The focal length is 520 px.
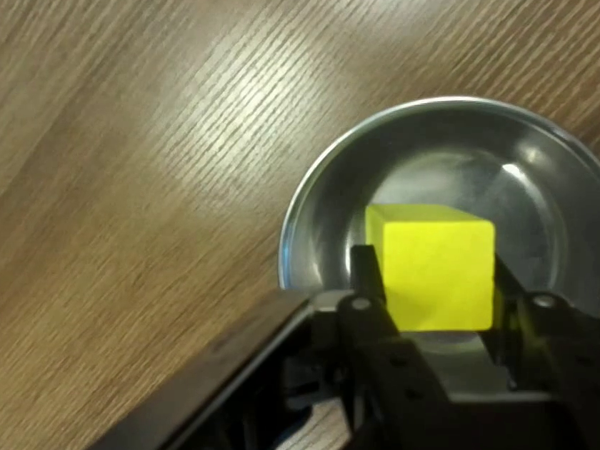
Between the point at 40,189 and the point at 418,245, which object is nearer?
the point at 418,245

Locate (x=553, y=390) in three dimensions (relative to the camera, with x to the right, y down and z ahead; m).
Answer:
(0.048, 0.031, 0.096)

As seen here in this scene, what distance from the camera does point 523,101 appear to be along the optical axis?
0.686ft

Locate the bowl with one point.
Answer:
[562, 202]

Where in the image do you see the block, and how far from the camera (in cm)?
[437,275], 14.6 cm

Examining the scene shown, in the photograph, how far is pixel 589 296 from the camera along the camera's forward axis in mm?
197

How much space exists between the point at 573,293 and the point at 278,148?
14.0 centimetres

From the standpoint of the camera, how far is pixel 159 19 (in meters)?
0.246

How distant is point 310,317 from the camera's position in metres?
0.126

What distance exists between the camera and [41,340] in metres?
0.291

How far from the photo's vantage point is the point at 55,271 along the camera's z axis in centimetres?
28.1

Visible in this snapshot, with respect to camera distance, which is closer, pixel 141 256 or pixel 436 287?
pixel 436 287

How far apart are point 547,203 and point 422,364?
14.1cm

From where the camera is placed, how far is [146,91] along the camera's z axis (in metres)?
0.253

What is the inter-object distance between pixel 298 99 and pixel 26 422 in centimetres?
23.4

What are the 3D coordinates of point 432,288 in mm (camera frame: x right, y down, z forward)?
(38, 18, 146)

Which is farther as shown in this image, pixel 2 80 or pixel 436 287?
pixel 2 80

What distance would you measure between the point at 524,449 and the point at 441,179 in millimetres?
150

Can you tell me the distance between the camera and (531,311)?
0.406 ft
